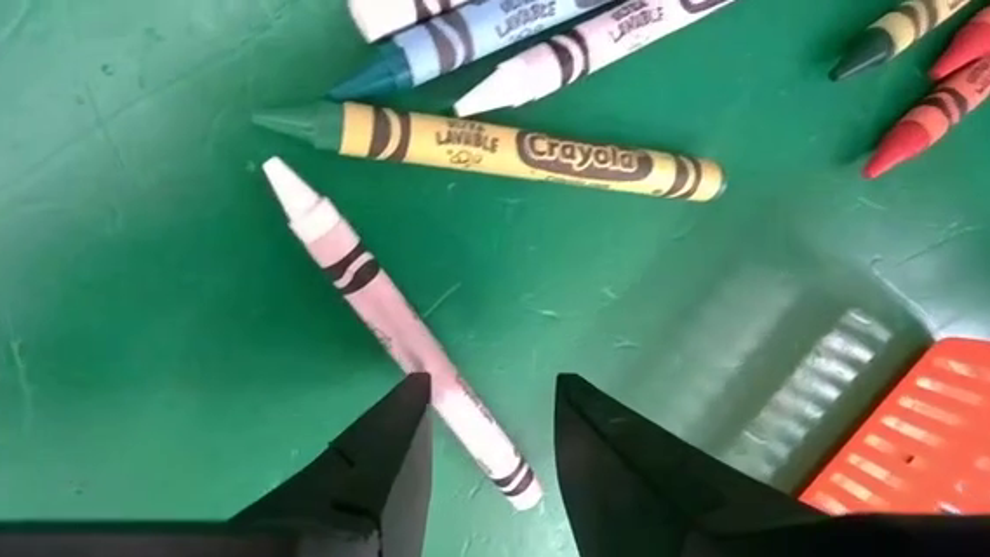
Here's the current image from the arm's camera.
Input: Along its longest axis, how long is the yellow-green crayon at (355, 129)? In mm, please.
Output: roughly 93 mm
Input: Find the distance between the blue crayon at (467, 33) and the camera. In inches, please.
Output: roughly 3.7 in
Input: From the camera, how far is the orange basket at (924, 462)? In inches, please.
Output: roughly 5.6 in
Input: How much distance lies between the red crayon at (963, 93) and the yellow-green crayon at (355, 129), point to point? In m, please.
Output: roughly 0.140 m
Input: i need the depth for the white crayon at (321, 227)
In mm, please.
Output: roughly 100 mm
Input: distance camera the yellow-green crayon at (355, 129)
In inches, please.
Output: roughly 3.7 in
